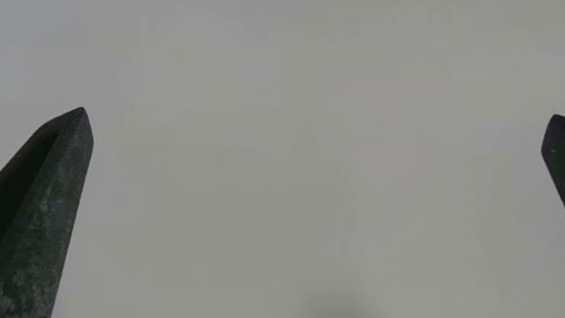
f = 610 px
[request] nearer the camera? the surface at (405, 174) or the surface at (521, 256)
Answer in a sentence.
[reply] Weighing the surface at (405, 174) against the surface at (521, 256) for camera distance, the nearer is the surface at (521, 256).
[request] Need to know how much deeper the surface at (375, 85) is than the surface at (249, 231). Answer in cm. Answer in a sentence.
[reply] The difference in camera distance, the surface at (375, 85) minus the surface at (249, 231), is 5.5 cm.
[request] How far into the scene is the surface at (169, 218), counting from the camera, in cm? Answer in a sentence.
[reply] The camera depth at the surface at (169, 218) is 24.2 cm.
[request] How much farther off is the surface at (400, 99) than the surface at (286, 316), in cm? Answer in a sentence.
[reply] Subtracting the depth of the surface at (286, 316) from that of the surface at (400, 99) gives 7.3 cm.
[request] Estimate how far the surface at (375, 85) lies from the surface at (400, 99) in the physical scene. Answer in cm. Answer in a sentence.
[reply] In the real scene, the surface at (400, 99) and the surface at (375, 85) are separated by 1.6 cm, point to point.
